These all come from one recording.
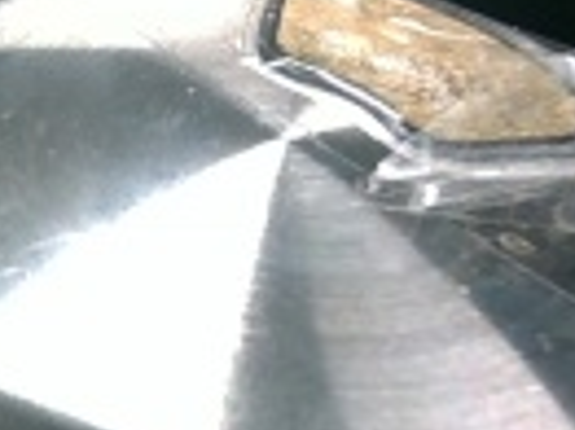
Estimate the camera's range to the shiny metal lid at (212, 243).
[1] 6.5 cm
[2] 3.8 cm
[1]
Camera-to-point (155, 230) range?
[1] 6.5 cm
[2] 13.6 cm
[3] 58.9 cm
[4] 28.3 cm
[1]
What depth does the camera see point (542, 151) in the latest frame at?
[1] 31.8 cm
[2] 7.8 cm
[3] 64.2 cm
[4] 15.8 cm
[2]
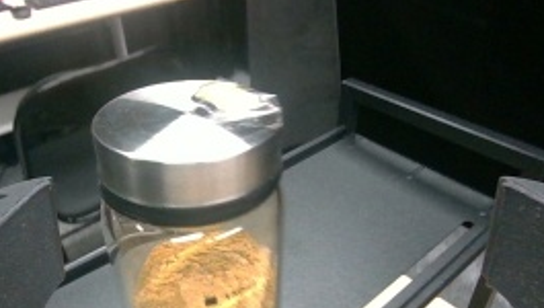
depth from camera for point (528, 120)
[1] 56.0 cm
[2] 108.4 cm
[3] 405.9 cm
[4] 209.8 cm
[2]
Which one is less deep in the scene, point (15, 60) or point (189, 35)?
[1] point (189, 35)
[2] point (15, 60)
[2]
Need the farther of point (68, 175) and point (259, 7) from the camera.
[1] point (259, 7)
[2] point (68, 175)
[1]
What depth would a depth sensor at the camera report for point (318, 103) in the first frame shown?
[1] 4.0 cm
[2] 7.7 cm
[2]
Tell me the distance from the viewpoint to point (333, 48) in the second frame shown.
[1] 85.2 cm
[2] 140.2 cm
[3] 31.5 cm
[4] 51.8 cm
[2]
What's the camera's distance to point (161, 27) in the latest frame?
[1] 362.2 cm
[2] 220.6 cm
[2]
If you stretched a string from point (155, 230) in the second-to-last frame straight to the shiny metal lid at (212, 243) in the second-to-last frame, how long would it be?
0.4 cm
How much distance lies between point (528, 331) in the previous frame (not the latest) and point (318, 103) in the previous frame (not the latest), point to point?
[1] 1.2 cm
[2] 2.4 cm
[2]
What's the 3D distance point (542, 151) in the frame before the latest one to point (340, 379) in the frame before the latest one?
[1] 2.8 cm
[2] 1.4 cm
[1]
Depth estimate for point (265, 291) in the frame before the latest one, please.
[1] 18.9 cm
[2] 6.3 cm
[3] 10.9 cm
[2]
